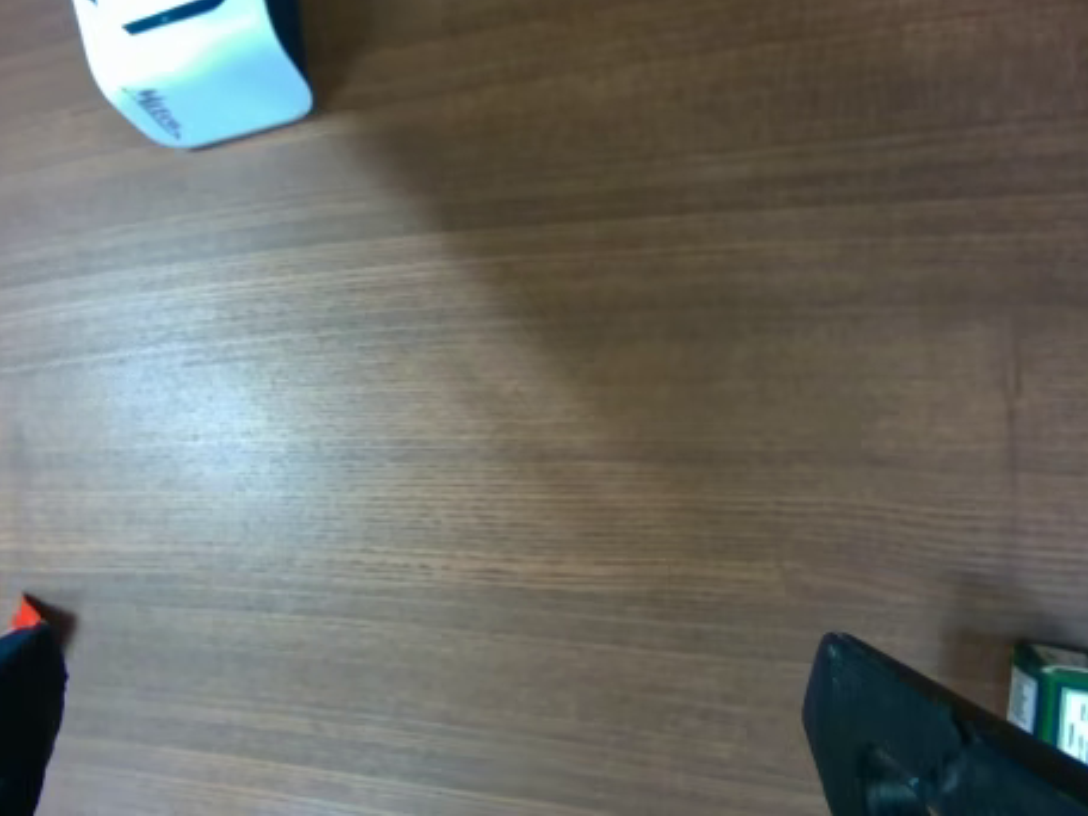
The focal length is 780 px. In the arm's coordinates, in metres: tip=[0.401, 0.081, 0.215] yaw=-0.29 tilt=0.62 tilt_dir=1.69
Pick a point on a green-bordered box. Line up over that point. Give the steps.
Green-bordered box: at (1086, 707)
Spot straight below the gripper: (590, 547)
Offset right in the picture ≈ 0.146 m
Offset up in the picture ≈ -0.040 m
Picture right, in the arm's axes = (cos(yaw), sin(yaw)) = (cos(-0.29), sin(-0.29)) = (0.958, -0.286)
Picture up, in the arm's axes = (-sin(yaw), cos(yaw)) = (0.286, 0.958)
Move = offset right × picture right + offset up × picture up = 0.146 × (0.958, -0.286) + (-0.040) × (0.286, 0.958) = (0.128, -0.080) m
New position = tip + move = (0.401, 0.081) + (0.128, -0.080) = (0.529, 0.001) m
Distance to move = √(0.128² + (-0.080)²) = 0.151 m
Lined up to begin with (within 0.02 m)? 0.151 ≥ 0.02, so no
